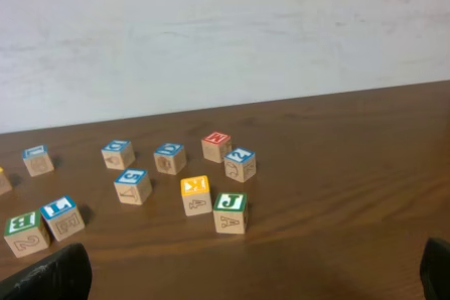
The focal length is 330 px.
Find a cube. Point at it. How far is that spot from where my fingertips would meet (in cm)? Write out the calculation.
Where the fingertips would meet: at (248, 273), depth ≈ 9.5 cm
Cube: at (27, 239), depth ≈ 32.1 cm
Forward = object depth − fingertip depth = 32.1 − 9.5 = 22.6 cm
Right of the fingertips ≈ -21.9 cm
Down from the fingertips ≈ 5.0 cm
Distance = √(forward² + right² + down²) = √(22.6² + (-21.9)² + 5.0²) = 31.9 cm
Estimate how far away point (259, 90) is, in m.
0.619
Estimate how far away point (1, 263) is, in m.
0.322
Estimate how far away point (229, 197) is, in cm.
33.7
